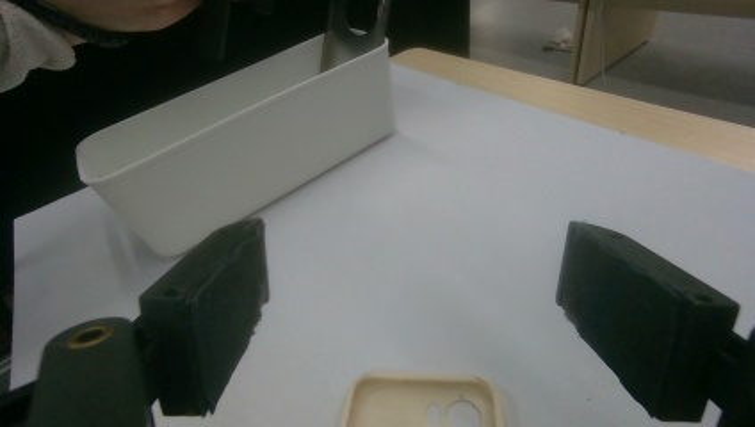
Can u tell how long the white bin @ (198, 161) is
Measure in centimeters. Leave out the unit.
26
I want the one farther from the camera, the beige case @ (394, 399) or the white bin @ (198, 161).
white bin
